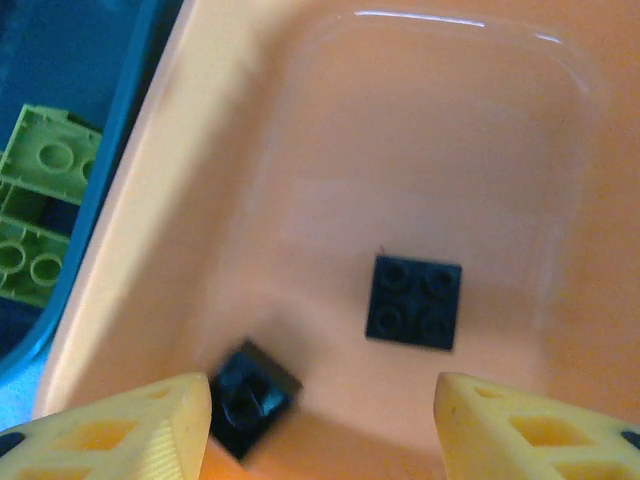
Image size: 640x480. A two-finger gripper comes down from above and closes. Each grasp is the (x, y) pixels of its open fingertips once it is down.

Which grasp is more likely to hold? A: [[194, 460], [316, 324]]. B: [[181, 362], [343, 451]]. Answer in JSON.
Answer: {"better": "A", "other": "blocked"}

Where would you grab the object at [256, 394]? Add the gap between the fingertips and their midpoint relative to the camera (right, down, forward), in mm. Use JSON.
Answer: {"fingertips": [[205, 370], [324, 421]], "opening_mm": 54, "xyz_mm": [-23, 61, 160]}

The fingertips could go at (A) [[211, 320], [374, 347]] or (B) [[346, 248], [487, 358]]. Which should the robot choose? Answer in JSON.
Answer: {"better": "B", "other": "finger_hits_object"}

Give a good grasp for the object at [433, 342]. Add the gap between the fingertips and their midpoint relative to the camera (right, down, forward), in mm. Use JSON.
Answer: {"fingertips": [[344, 291], [484, 315]], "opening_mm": 54, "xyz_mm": [36, 23, 154]}

